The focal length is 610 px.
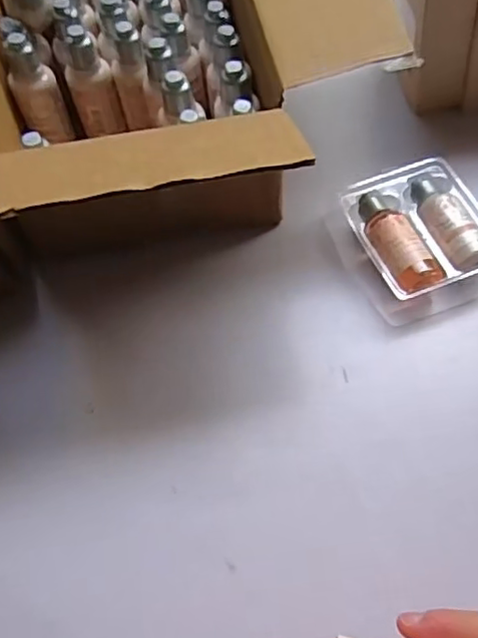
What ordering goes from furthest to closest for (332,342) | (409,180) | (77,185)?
(409,180), (332,342), (77,185)

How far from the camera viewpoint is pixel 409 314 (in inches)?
15.18

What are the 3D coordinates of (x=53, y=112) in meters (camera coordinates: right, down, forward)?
(-0.122, -0.135, 0.445)

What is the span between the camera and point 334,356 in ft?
1.220

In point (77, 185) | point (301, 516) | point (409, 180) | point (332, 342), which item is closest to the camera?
point (77, 185)

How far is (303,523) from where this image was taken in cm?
31.4

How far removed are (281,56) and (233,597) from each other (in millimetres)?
296

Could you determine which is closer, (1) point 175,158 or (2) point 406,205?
(1) point 175,158

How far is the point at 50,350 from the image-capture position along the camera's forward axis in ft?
1.256

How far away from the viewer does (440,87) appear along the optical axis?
467 millimetres

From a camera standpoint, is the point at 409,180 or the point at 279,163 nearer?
the point at 279,163

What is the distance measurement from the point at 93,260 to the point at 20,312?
0.054m

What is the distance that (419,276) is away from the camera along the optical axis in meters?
0.372

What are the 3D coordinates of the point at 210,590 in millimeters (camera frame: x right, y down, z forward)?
(-15, 139, 298)

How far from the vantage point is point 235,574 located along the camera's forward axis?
0.301m

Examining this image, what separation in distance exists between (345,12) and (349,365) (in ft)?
0.658

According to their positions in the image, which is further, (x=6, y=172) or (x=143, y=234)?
(x=143, y=234)

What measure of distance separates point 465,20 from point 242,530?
363mm

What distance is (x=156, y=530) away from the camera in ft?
1.043

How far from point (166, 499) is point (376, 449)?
121 mm

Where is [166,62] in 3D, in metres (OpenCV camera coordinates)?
(-0.043, -0.156, 0.408)

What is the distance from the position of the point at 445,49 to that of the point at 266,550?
0.362 metres

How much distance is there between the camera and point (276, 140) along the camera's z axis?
0.304 metres
